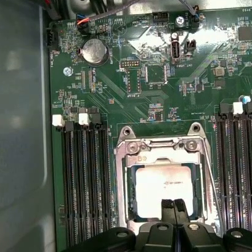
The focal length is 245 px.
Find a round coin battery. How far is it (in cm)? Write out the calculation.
Location: (94, 51)
Edges: (85, 42), (105, 61)
Size in pixels = √((105 - 85)² + (61 - 42)²) = 28 px
True size ≈ 2.2 cm
Distance = focal length × true size / size in pixels = 245 × 2.2 / 28 = 19.2 cm
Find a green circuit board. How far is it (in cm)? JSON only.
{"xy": [157, 88], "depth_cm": 19.8}
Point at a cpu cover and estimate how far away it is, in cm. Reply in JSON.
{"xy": [121, 162], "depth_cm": 19.5}
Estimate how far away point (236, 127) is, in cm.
19.0
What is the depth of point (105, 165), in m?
0.19
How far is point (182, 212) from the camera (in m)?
0.14
